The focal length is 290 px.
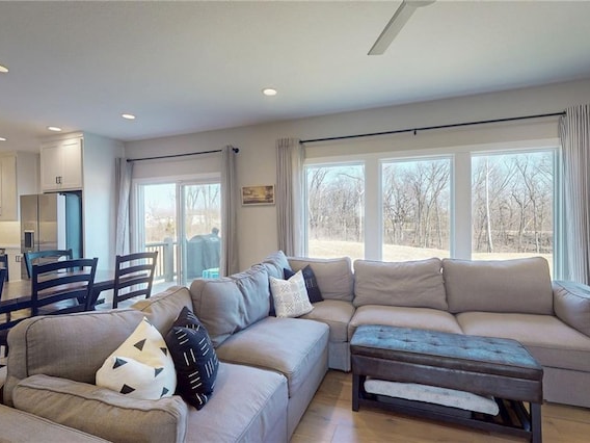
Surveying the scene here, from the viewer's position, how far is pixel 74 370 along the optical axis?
1204 millimetres

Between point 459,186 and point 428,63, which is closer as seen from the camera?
point 428,63

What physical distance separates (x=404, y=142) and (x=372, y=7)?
1.82 m

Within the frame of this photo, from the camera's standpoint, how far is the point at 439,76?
2.65m

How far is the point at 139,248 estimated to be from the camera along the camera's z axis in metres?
4.83

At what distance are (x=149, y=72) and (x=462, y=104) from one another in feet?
10.4

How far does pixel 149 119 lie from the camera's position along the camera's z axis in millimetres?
3840

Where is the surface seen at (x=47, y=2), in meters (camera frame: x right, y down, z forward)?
(-1.45, -1.28, 1.77)

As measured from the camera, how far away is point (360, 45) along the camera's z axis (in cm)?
216

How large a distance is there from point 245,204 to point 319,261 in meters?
1.51

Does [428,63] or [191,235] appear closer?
[428,63]

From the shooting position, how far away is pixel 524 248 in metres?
2.98

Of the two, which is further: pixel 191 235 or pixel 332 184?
pixel 191 235

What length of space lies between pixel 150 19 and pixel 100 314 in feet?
5.90

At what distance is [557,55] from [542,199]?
137 centimetres

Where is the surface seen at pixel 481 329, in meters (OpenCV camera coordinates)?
(1.43, 0.82, 2.14)

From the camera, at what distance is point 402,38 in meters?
2.09

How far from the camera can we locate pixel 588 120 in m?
2.60

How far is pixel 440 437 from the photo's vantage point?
169 cm

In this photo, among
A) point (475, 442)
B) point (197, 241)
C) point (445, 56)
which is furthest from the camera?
point (197, 241)

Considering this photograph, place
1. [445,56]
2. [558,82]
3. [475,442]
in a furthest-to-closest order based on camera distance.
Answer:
[558,82], [445,56], [475,442]

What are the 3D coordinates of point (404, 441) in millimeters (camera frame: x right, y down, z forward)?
(646, 1288, 1666)

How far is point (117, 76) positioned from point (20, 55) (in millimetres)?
628
